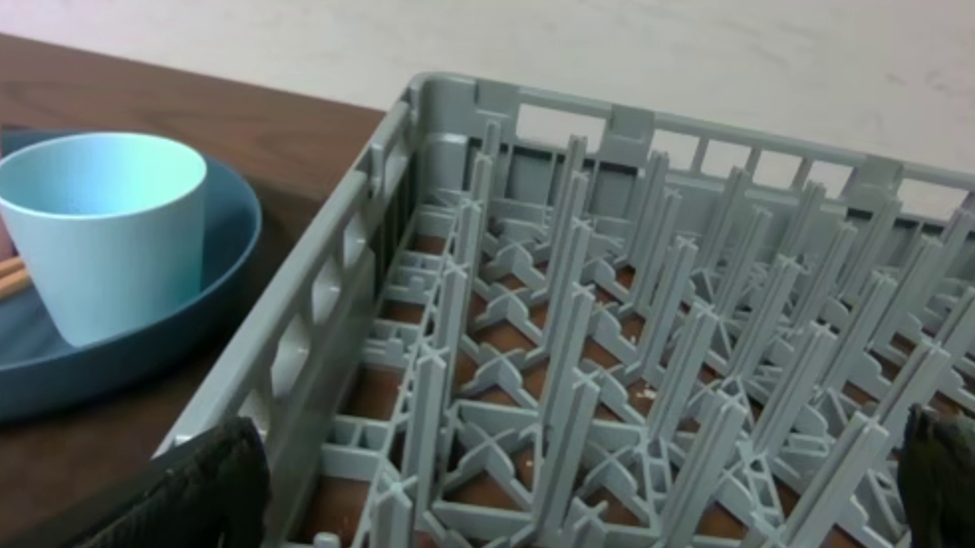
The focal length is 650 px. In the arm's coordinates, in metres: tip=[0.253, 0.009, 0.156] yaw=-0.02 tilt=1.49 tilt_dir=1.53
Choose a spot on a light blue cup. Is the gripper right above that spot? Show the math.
Light blue cup: pixel (94, 191)
Going straight down, the gripper lands: below the picture
Offset right in the picture ≈ -0.206 m
Offset up in the picture ≈ 0.199 m
Picture right, in the arm's axes = (cos(yaw), sin(yaw)) = (cos(-0.02), sin(-0.02)) = (1.000, -0.020)
Picture up, in the arm's axes = (-sin(yaw), cos(yaw)) = (0.020, 1.000)
Move = offset right × picture right + offset up × picture up = -0.206 × (1.000, -0.020) + 0.199 × (0.020, 1.000) = (-0.202, 0.203) m
Goal = tip + move = (0.253, 0.009) + (-0.202, 0.203) = (0.051, 0.212) m
Distance to move = √((-0.202)² + 0.203²) = 0.286 m
Lined up (within 0.02 m)? 0.286 ≥ 0.02, so no
